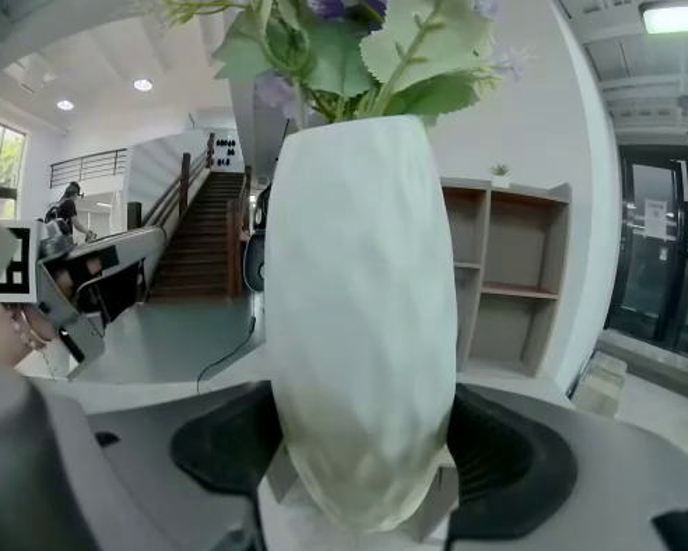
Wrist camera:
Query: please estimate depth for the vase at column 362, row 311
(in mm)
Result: 55 millimeters
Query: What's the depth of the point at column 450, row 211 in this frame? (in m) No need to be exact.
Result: 0.62 meters
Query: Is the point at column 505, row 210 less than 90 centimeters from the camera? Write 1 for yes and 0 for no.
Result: 1
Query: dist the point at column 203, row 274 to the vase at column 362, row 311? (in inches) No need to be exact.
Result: 142 inches
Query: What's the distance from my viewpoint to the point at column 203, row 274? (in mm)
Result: 2948 millimeters
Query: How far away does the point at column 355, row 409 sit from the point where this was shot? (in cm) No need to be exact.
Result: 6 centimeters
